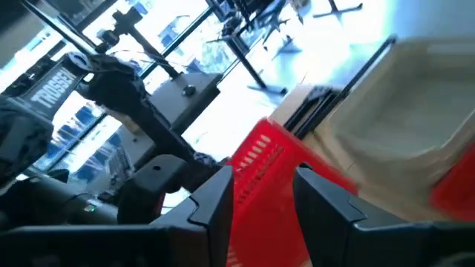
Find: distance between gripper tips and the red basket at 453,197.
11.7in
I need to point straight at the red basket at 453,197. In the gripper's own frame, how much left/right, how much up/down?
9.3in to the right and 4.4in down
